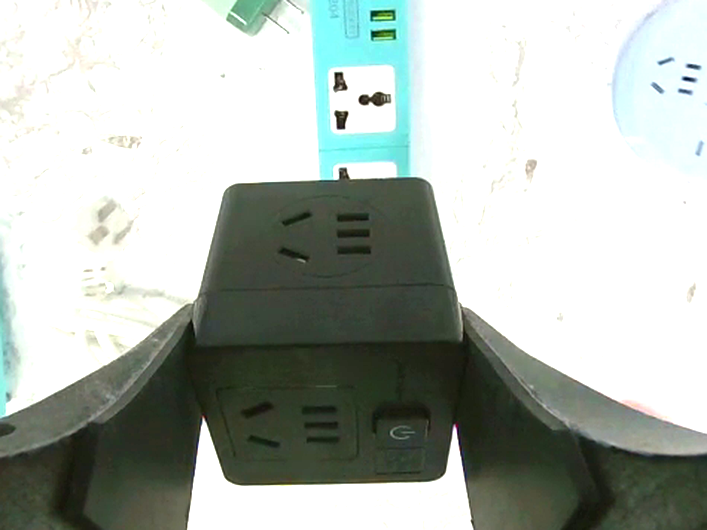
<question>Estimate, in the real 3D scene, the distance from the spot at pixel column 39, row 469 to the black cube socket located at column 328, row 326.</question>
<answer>around 6.6 centimetres</answer>
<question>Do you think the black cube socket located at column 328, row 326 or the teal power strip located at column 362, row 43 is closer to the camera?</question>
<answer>the black cube socket</answer>
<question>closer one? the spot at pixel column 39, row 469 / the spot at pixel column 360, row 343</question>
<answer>the spot at pixel column 39, row 469</answer>
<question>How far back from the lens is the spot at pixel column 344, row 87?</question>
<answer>around 29.7 centimetres</answer>
